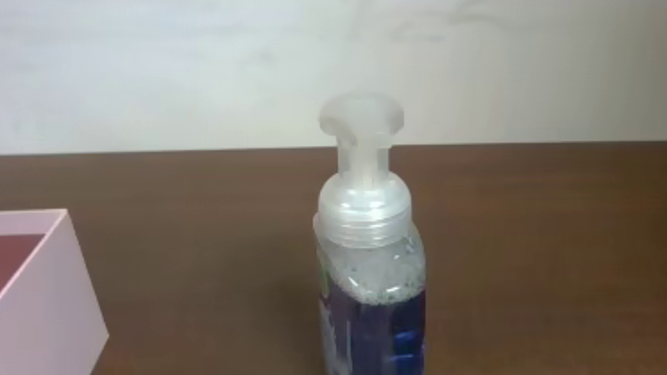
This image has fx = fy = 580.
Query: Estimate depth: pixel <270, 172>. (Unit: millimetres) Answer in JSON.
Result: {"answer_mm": 584}
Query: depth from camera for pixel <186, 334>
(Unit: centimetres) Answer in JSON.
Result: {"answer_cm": 37.1}
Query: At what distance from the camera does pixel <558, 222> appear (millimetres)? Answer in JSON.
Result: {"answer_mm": 473}
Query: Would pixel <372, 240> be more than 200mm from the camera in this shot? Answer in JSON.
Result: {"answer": true}
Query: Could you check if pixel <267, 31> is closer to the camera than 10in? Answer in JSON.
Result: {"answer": false}
